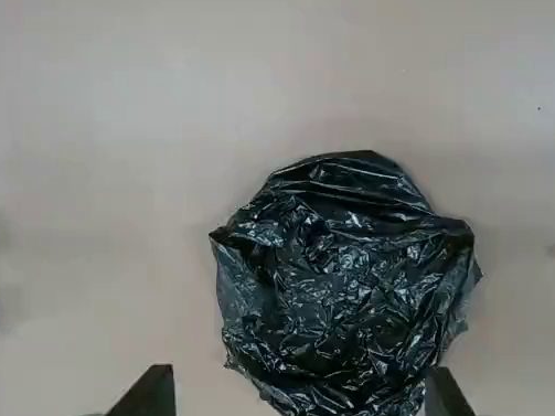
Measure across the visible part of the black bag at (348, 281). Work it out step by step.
Actual size ≈ 33.2 cm
Edges: (256, 388), (423, 196)
Apparent size = √((423 − 256)² + (388 − 196)²) = 254 px
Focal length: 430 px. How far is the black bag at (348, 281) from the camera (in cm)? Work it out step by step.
Depth = focal length × actual size ÷ apparent size = 430 × 33.2 ÷ 254 = 56.2 cm
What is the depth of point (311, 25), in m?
0.50
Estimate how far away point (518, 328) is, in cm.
59.2
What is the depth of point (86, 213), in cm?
56.8
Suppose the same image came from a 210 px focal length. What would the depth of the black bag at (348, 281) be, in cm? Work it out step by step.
Depth = focal length × actual size ÷ apparent size = 210 × 33.2 ÷ 254 = 27.4 cm
